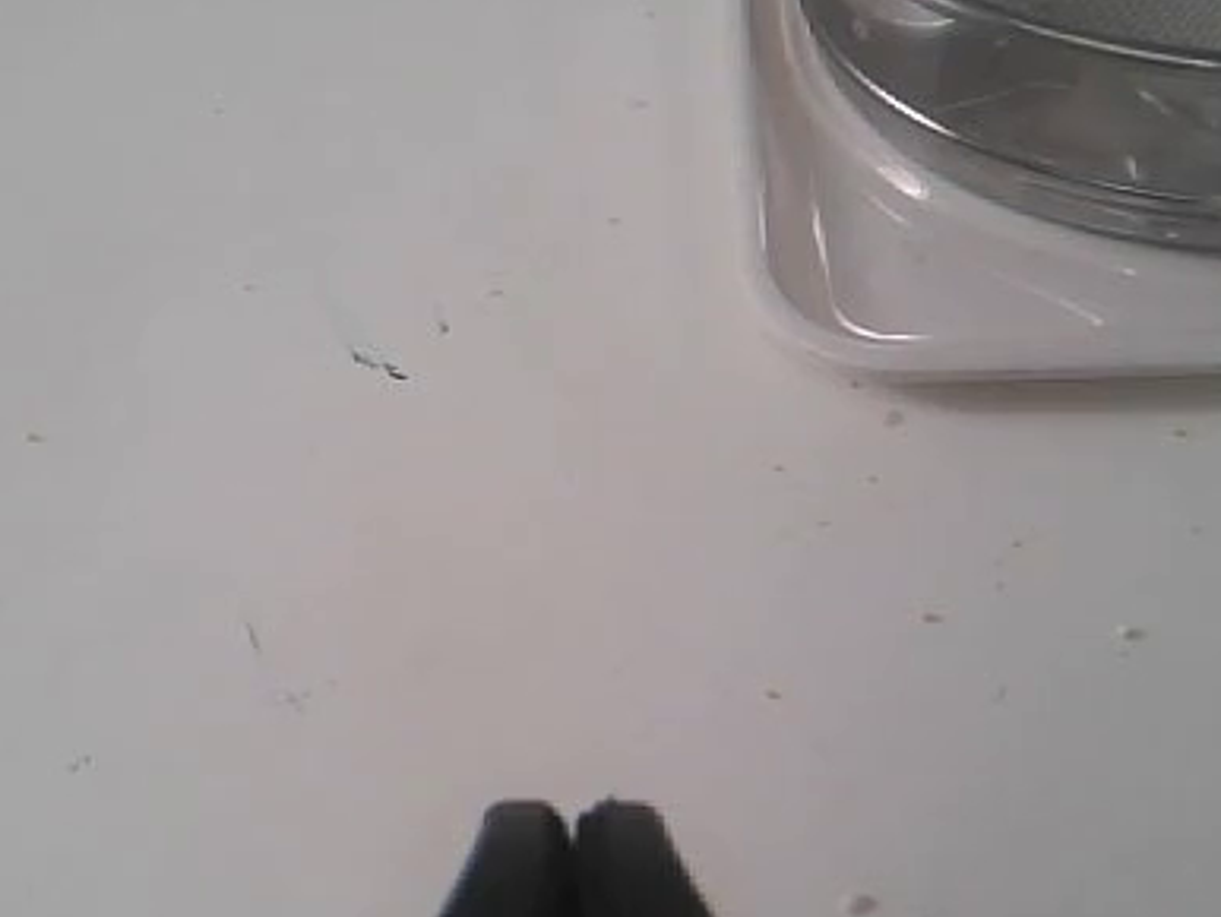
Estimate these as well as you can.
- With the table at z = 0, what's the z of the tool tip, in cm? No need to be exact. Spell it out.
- Ten centimetres.
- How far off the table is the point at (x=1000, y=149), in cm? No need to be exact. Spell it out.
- Two centimetres.
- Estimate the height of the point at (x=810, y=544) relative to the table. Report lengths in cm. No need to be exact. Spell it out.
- Zero centimetres.
